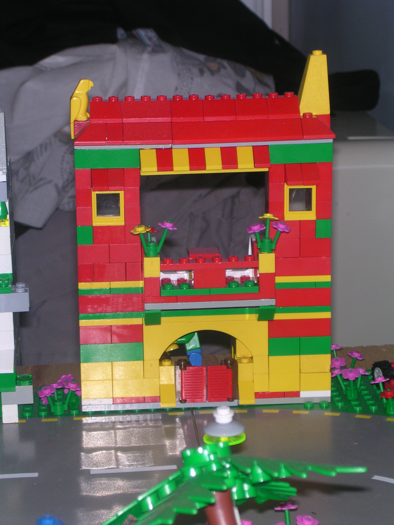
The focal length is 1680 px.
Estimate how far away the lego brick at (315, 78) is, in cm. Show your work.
Edges: (313, 50), (317, 115)
Physical size ≈ 3.3 cm
Size in the image = √((317 − 313)² + (115 − 50)²) = 65 px
Distance = focal length × physical size ÷ size in the image = 1680 × 3.3 ÷ 65 = 85.3 cm
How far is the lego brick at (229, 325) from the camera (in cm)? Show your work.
Edges: (143, 339), (267, 335)
Physical size ≈ 6.4 cm
Size in the image = √((267 − 143)² + (339 − 335)²) = 124 px
Distance = focal length × physical size ÷ size in the image = 1680 × 6.4 ÷ 124 = 86.7 cm
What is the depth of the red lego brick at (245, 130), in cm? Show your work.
Edges: (172, 133), (302, 128)
Physical size ≈ 6.5 cm
Size in the image = √((302 − 172)² + (133 − 128)²) = 130 px
Distance = focal length × physical size ÷ size in the image = 1680 × 6.5 ÷ 130 = 84.0 cm
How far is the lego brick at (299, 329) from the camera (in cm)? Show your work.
Edges: (268, 329), (330, 327)
Physical size ≈ 3.2 cm
Size in the image = √((330 − 268)² + (329 − 327)²) = 62 px
Distance = focal length × physical size ÷ size in the image = 1680 × 3.2 ÷ 62 = 86.7 cm
